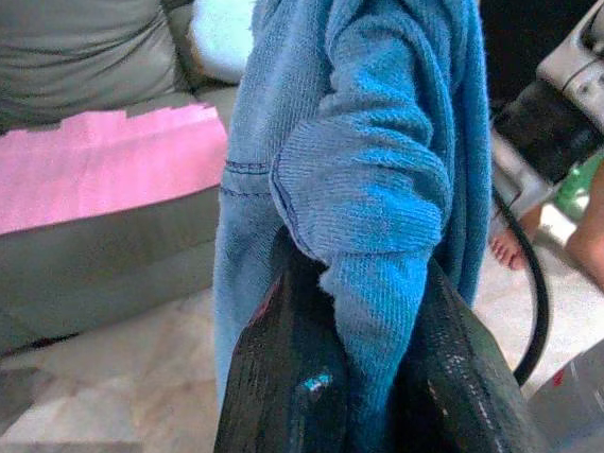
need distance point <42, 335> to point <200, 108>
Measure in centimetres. roughly 64.6 cm
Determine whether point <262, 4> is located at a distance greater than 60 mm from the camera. yes
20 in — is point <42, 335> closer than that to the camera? no
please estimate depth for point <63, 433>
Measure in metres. roughly 0.925 m
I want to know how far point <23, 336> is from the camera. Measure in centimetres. roughly 100.3 cm
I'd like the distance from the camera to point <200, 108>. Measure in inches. roughly 41.0 in
